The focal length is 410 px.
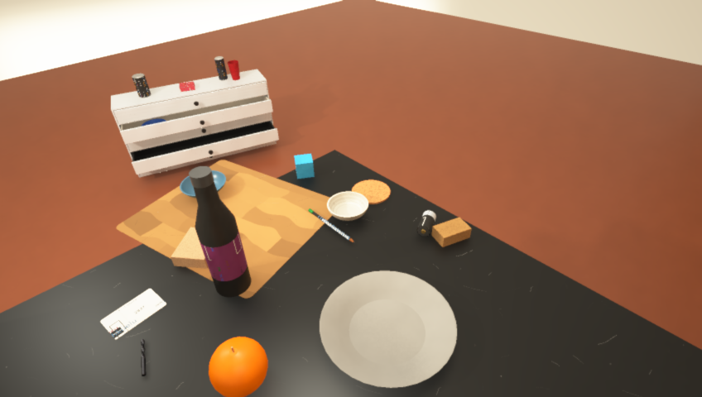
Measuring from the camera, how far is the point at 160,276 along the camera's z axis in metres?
0.727

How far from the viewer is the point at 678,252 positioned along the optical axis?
74.31 inches

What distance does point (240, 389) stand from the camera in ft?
1.689

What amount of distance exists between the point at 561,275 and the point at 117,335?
0.726 metres

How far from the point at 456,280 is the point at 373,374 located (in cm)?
22.9

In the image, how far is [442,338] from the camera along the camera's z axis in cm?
59.5

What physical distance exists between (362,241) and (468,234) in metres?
0.202

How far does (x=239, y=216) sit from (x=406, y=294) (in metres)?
0.391

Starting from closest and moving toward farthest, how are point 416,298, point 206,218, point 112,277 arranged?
1. point 206,218
2. point 416,298
3. point 112,277

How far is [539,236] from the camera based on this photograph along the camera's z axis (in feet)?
6.563

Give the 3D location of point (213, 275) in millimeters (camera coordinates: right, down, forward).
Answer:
(-219, 123, 658)

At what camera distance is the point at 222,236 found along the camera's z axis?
607 millimetres

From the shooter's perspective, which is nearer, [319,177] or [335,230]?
[335,230]

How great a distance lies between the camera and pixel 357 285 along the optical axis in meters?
0.674

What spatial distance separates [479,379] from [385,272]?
0.212 metres

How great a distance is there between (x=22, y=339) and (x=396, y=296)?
583 mm

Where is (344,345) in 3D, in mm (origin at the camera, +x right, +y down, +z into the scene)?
(-9, 214, 598)

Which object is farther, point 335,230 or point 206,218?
point 335,230

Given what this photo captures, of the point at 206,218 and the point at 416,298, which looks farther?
the point at 416,298

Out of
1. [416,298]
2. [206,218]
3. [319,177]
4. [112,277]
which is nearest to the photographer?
[206,218]

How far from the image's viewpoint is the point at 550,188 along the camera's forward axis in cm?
230.7

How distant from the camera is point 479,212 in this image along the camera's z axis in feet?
7.078

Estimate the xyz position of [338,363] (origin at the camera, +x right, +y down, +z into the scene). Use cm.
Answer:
(-1.7, 22.5, 55.9)
